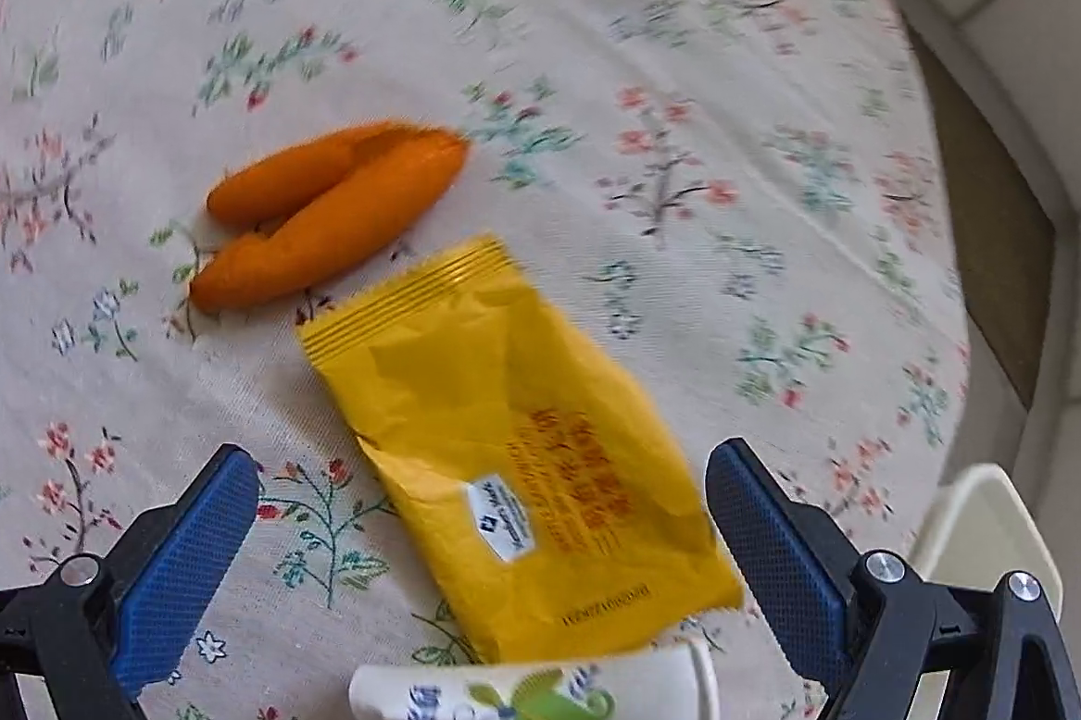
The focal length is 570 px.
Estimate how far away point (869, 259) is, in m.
0.193
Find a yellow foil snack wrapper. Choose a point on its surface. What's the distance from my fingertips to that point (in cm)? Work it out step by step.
Where the fingertips would meet: at (487, 451), depth ≈ 12.9 cm
Yellow foil snack wrapper: at (542, 490), depth ≈ 14.3 cm
Forward = object depth − fingertip depth = 14.3 − 12.9 = 1.4 cm
Right of the fingertips ≈ 1.4 cm
Down from the fingertips ≈ 1.5 cm
Straight-line distance = √(forward² + right² + down²) = √(1.4² + 1.4² + 1.5²) = 2.5 cm
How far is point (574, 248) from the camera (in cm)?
16.9
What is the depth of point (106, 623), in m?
0.055
